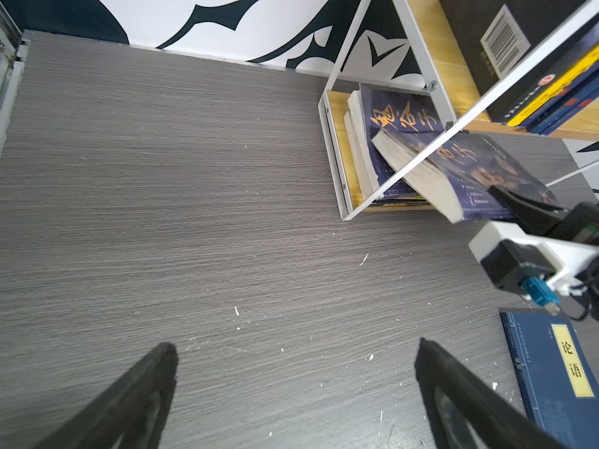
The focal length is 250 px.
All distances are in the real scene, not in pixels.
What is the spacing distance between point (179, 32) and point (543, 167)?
2.650 feet

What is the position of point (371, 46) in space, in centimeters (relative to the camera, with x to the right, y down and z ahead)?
(14.0, -32.5, 48.4)

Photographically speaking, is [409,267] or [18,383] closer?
[18,383]

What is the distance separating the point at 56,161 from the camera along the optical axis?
0.290 m

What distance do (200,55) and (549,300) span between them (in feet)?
1.732

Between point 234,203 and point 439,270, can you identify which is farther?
point 439,270

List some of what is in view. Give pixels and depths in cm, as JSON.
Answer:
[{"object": "floppy purple-blue paperback book", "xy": [471, 171], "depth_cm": 29.5}]

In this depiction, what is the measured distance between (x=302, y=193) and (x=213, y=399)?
0.257 meters

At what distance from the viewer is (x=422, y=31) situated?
224 mm

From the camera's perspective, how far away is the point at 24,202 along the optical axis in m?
0.265

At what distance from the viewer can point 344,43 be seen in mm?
347

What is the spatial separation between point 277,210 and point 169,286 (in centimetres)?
15.9

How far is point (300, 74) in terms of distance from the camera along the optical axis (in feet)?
1.524

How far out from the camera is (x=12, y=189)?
0.874ft

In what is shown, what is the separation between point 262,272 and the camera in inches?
12.44

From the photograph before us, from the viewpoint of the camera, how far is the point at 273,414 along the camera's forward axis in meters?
0.271

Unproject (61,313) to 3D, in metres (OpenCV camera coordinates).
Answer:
(-0.235, 0.082, 0.244)
